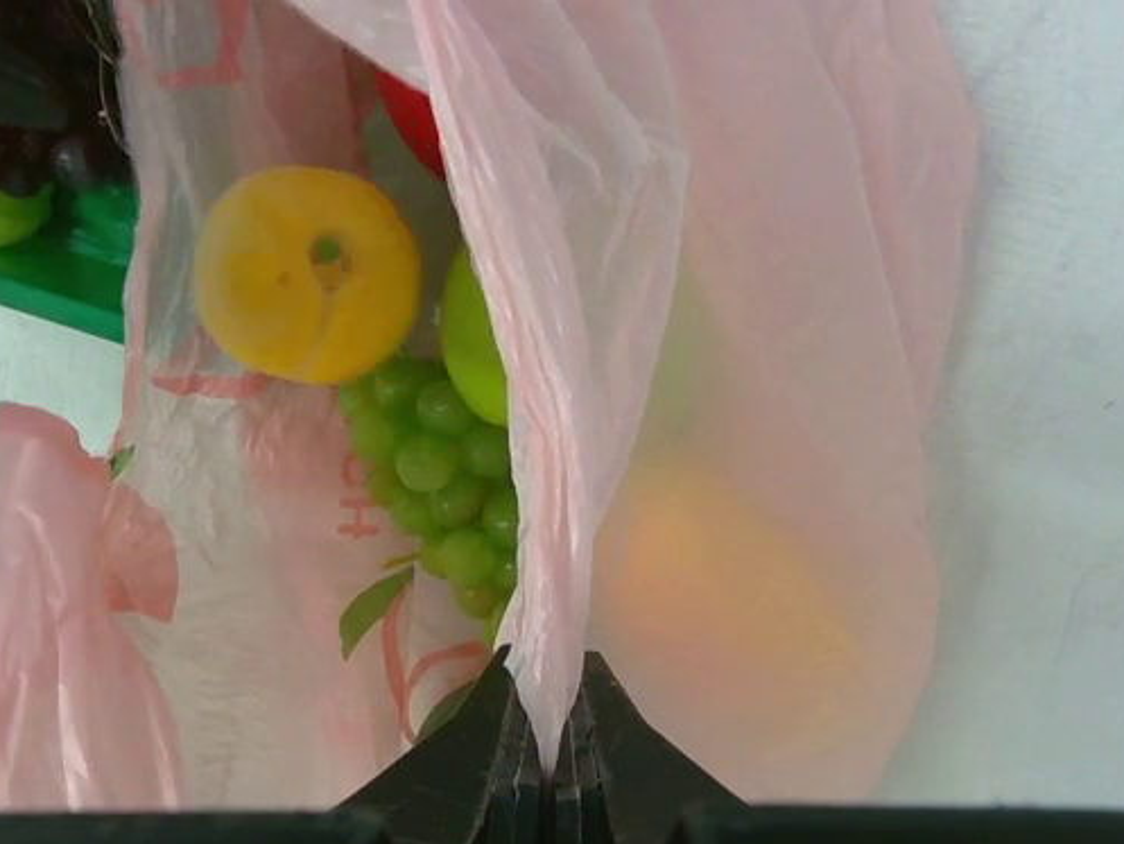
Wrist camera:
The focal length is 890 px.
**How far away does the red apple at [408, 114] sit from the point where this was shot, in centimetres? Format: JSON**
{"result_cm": 23.1}

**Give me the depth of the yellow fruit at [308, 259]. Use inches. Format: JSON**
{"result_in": 9.4}

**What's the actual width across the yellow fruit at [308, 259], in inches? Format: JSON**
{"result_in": 2.4}

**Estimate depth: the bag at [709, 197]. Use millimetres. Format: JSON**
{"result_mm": 277}

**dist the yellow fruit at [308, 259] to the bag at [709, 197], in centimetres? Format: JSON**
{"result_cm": 12.4}

